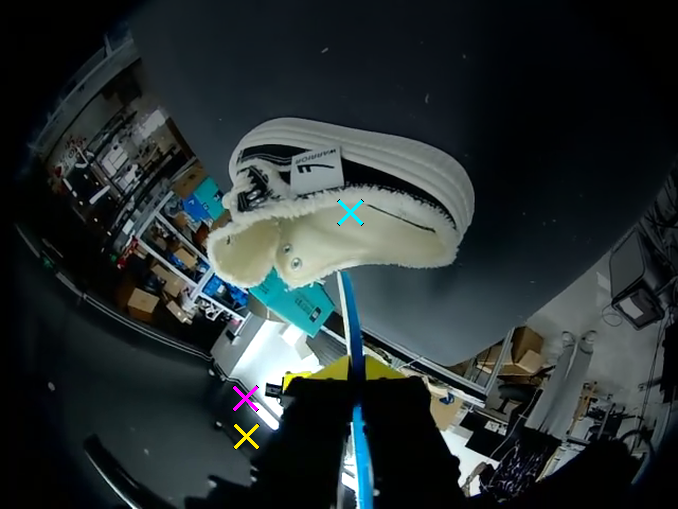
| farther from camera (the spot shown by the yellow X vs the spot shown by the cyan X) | the spot shown by the yellow X |
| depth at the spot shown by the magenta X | 10.5 feet |
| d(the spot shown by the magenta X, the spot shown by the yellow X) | 2.5 feet |
